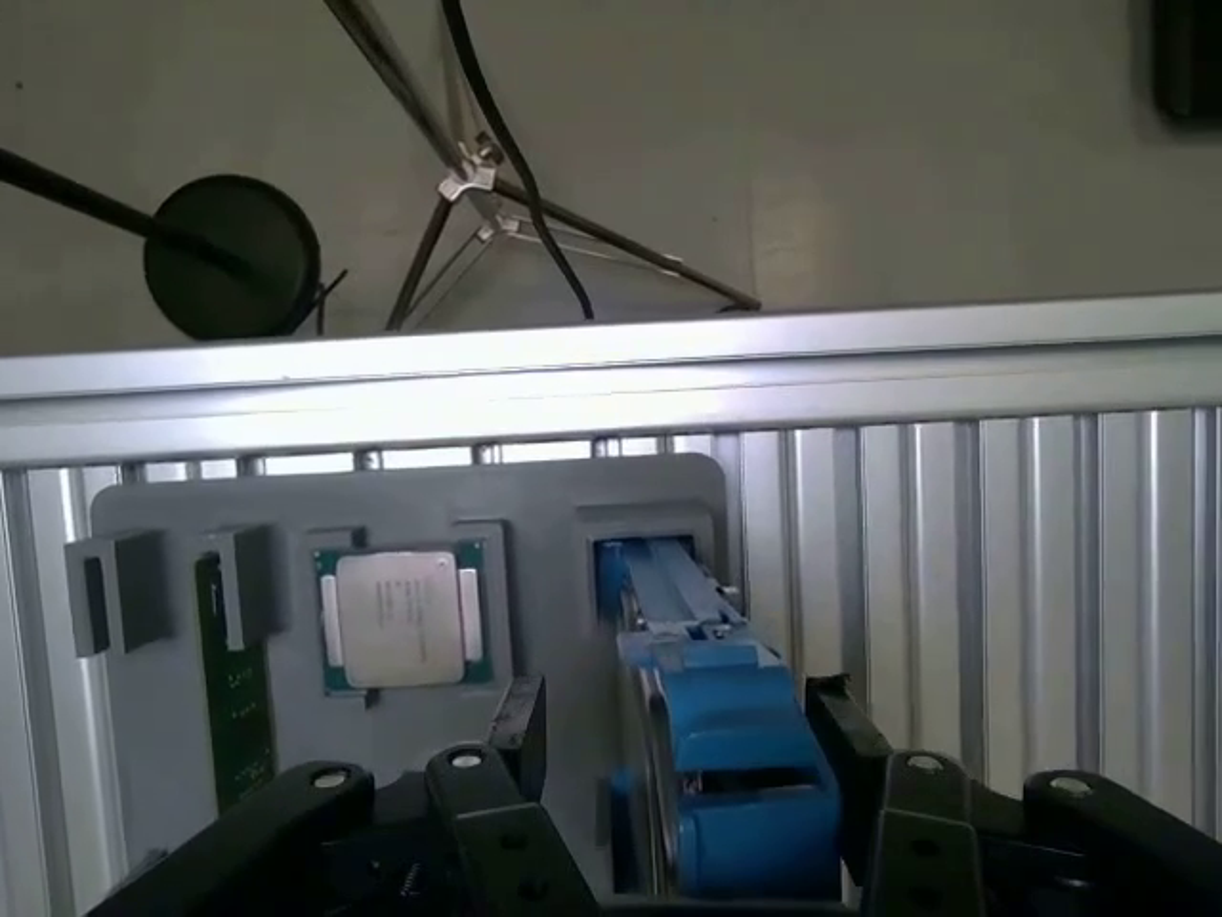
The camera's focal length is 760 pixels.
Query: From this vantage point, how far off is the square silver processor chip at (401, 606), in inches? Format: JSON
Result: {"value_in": 9.2}
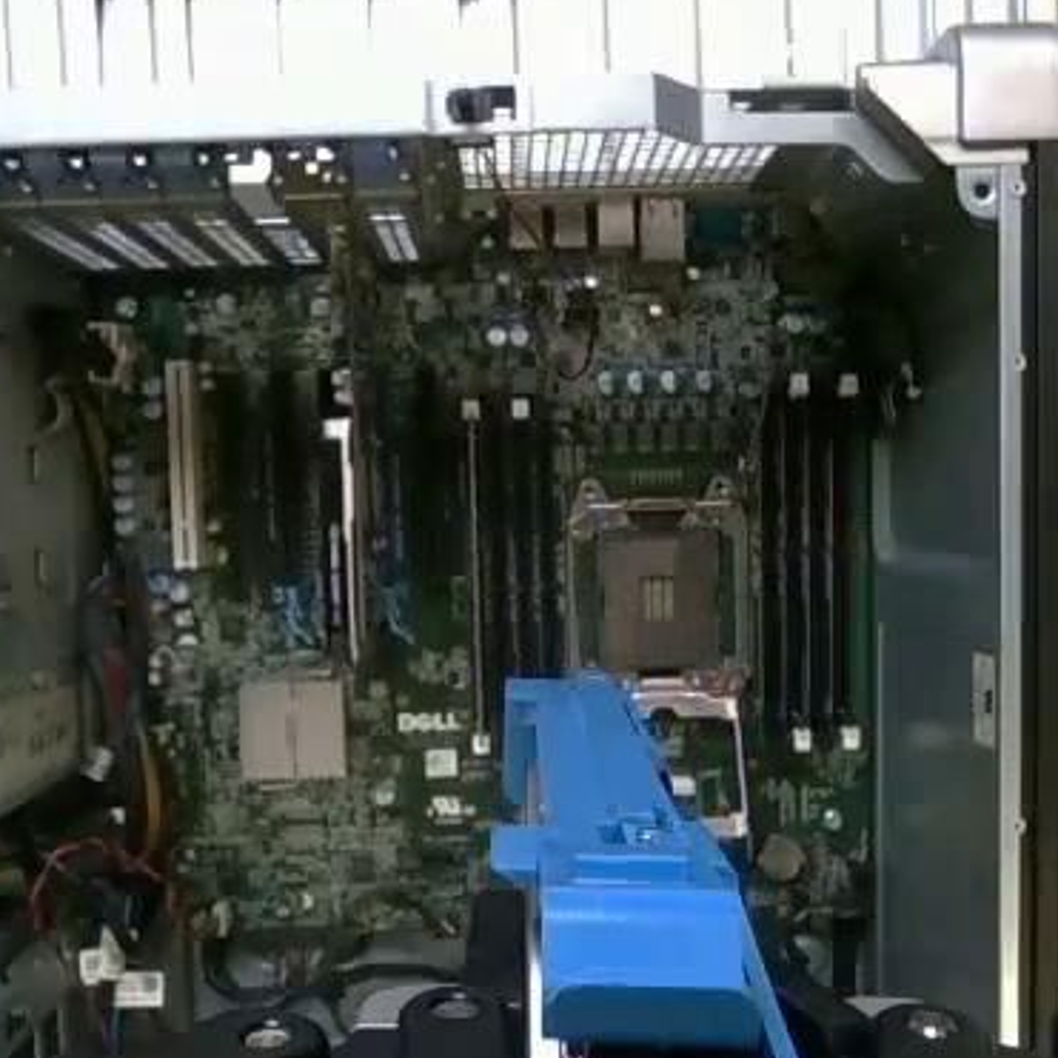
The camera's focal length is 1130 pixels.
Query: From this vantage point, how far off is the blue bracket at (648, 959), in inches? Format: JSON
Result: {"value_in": 4.4}
